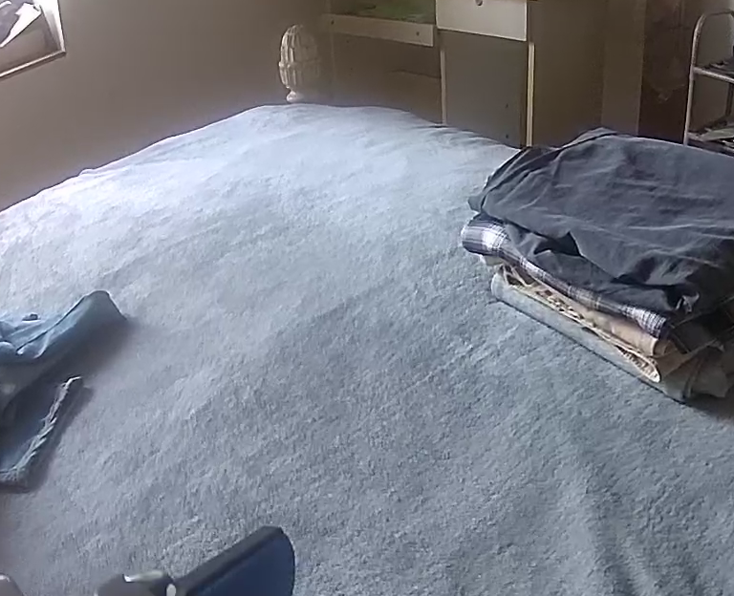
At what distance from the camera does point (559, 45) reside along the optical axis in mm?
1537

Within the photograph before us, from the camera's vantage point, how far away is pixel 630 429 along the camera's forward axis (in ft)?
1.648

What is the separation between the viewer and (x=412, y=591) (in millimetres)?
411

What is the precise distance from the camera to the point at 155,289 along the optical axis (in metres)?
0.786

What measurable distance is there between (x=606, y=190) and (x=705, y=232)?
0.106 metres

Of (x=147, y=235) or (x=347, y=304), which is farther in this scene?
(x=147, y=235)

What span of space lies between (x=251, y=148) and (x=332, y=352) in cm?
62.2

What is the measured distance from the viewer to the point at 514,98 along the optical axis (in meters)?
1.619

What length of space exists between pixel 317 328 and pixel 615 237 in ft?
0.981

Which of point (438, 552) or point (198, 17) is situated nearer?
point (438, 552)

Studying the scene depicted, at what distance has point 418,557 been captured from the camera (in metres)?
0.433

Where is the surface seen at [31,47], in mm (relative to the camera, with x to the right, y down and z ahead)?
(-956, -689, 1719)

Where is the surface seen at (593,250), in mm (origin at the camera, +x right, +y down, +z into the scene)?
(164, -36, 501)

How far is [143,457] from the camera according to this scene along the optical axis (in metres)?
0.550

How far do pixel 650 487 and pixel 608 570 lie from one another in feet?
0.262

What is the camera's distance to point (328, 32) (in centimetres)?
199.1

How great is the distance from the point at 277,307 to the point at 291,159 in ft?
1.438

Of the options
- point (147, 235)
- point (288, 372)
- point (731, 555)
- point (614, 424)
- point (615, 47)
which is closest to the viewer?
point (731, 555)

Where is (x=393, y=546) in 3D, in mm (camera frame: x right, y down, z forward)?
(13, 161, 444)

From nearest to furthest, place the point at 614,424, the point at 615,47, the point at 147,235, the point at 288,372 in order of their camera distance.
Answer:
the point at 614,424, the point at 288,372, the point at 147,235, the point at 615,47

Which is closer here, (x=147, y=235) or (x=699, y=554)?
(x=699, y=554)

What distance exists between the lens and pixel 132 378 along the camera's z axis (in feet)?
2.113

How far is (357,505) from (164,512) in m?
0.146
